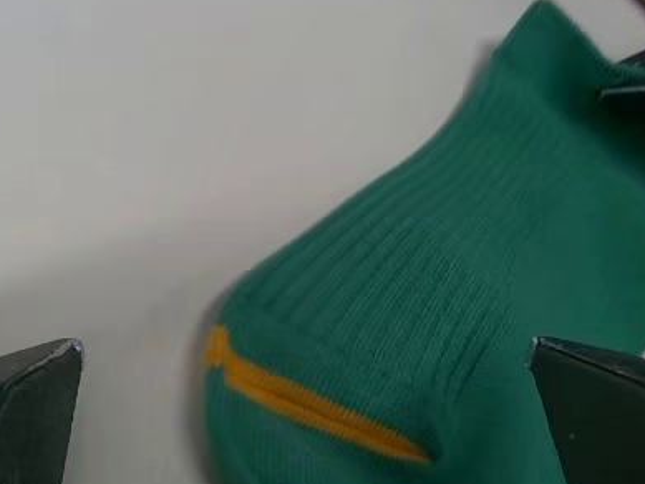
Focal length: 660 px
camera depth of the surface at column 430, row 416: 12 centimeters.
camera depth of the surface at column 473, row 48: 23 centimeters.
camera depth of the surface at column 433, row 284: 14 centimeters.
